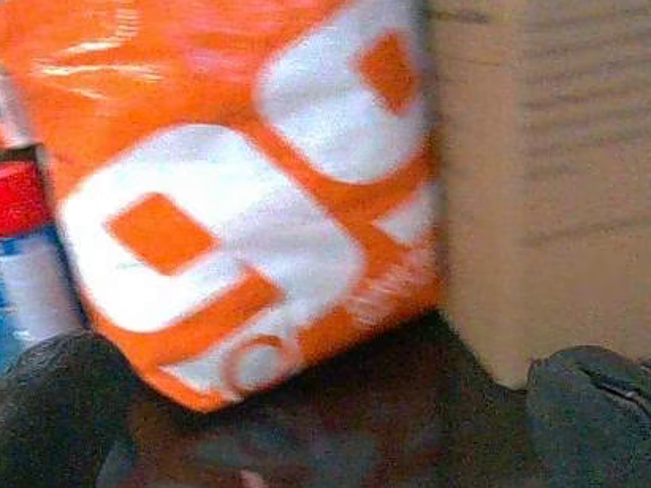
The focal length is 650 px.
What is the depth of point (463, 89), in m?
0.45
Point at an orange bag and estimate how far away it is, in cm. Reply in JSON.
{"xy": [227, 103], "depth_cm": 41.8}
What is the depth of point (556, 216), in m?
0.40
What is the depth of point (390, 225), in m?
0.49
